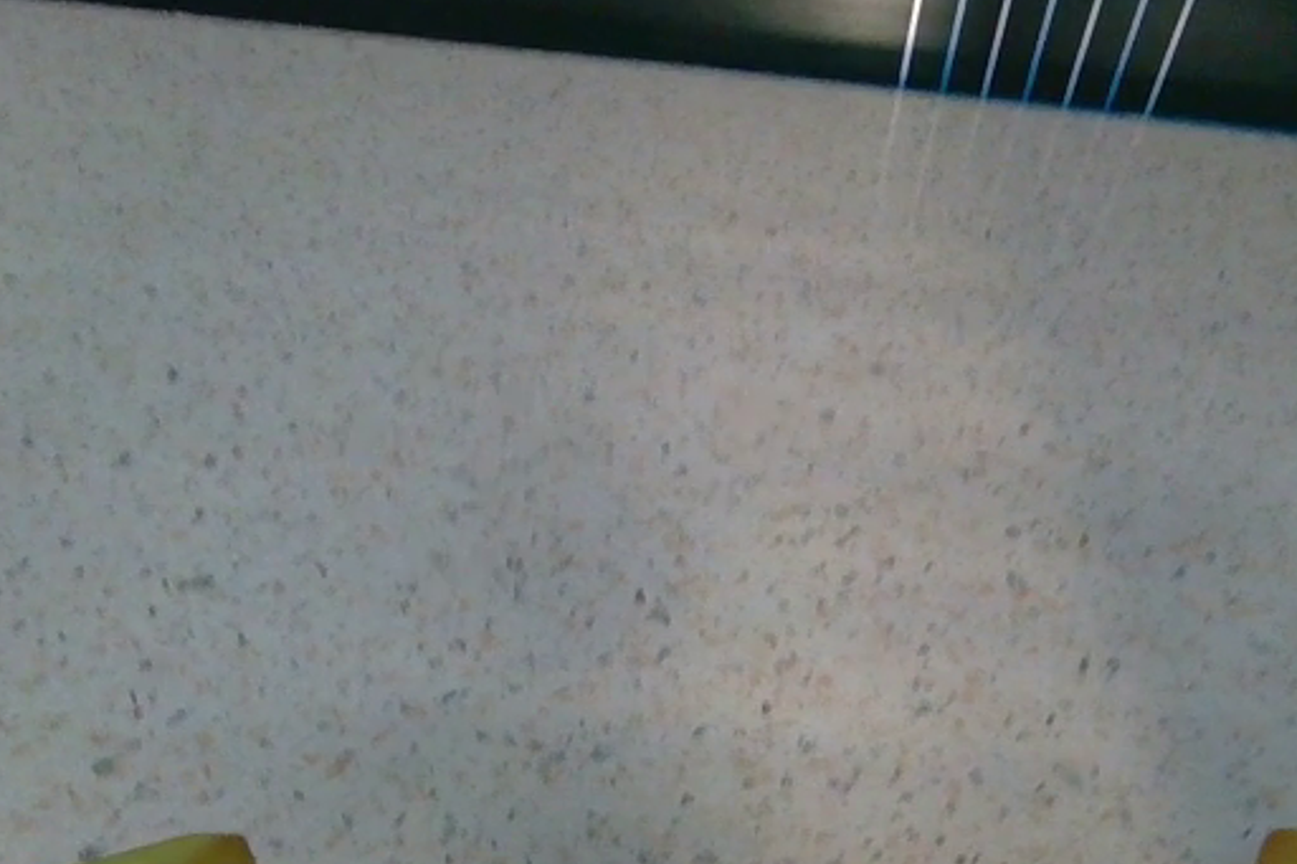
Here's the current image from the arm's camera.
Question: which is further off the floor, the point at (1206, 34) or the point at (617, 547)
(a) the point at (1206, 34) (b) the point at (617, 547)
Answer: a

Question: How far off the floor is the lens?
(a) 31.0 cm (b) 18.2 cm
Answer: b

